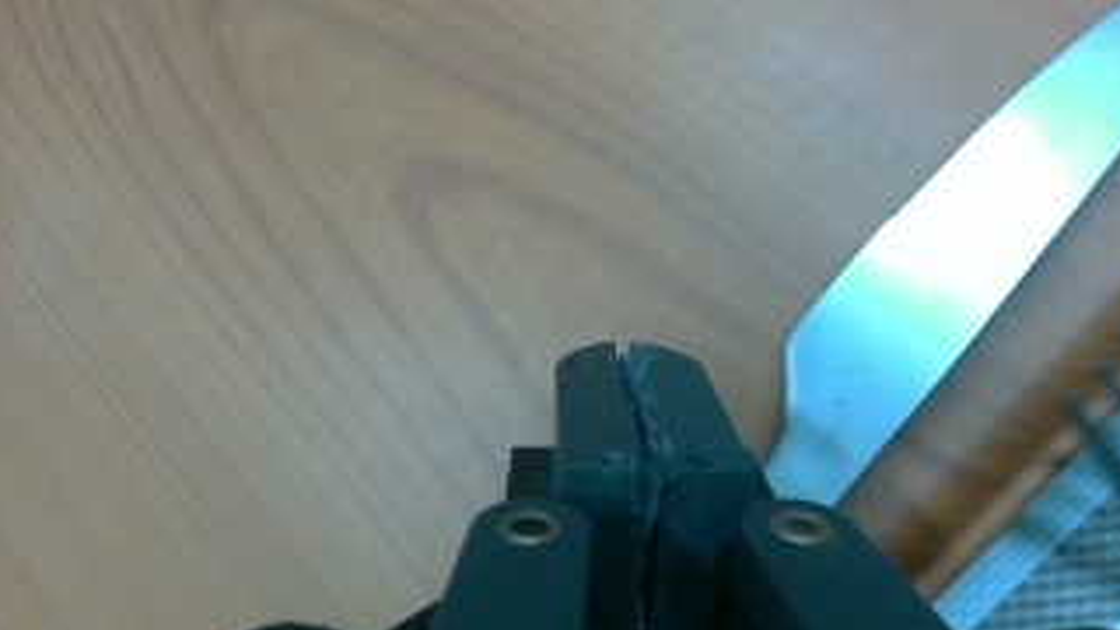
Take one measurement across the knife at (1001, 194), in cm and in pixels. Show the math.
Actual size ≈ 1.9 cm
Opposite edges: (953, 154), (1053, 237)
Size in the image = √((1053 - 953)² + (237 - 154)²) = 130 px
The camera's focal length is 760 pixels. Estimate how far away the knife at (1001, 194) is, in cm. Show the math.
Depth = focal length × actual size / size in the image = 760 × 1.9 / 130 = 11.1 cm
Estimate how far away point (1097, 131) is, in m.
0.111
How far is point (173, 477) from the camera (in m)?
0.154
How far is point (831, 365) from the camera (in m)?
0.115
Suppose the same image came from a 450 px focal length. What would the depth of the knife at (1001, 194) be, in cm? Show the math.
Depth = focal length × actual size / size in the image = 450 × 1.9 / 130 = 6.6 cm
